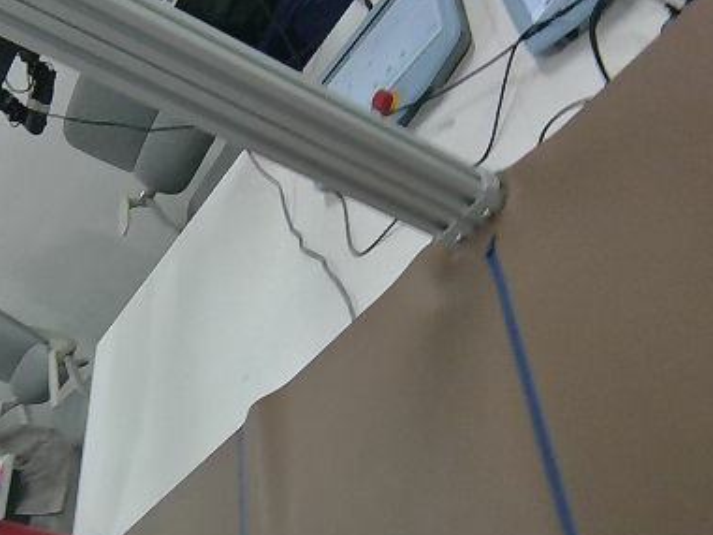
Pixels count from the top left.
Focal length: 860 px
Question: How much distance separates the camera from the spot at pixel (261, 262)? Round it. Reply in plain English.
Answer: The spot at pixel (261, 262) is at a depth of 1.34 meters.

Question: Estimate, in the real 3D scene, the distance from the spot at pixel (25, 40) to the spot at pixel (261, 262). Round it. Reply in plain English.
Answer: The spot at pixel (261, 262) lies at a distance from the spot at pixel (25, 40) of about 0.80 meters.

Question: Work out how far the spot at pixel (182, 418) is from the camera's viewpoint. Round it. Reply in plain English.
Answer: Seen from the camera, the spot at pixel (182, 418) lies at a depth of 1.38 meters.

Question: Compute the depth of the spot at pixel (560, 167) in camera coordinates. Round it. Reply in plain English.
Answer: The distance between the camera and the spot at pixel (560, 167) comes out to 0.69 meters.

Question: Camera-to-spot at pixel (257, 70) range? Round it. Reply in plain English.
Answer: Relative to the camera, the spot at pixel (257, 70) sits at a depth of 0.61 meters.

